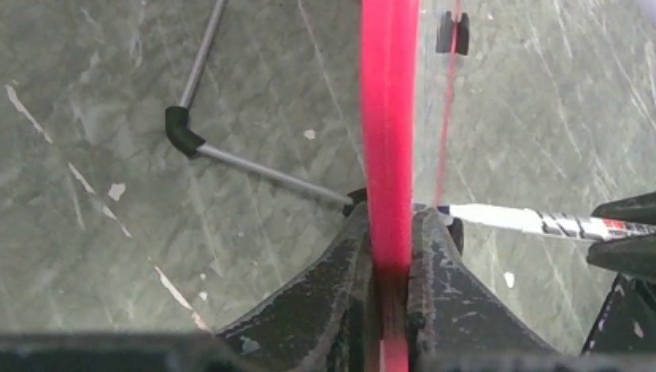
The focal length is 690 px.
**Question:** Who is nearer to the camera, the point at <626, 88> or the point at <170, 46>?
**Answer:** The point at <170, 46>

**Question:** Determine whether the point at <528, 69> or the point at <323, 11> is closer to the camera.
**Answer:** The point at <323, 11>

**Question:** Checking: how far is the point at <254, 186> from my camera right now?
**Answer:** About 35.9 centimetres

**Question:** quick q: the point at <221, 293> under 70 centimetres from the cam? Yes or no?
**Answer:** Yes

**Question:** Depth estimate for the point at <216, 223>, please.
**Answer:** About 34.1 centimetres

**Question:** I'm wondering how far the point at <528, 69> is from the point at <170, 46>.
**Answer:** About 29.5 centimetres

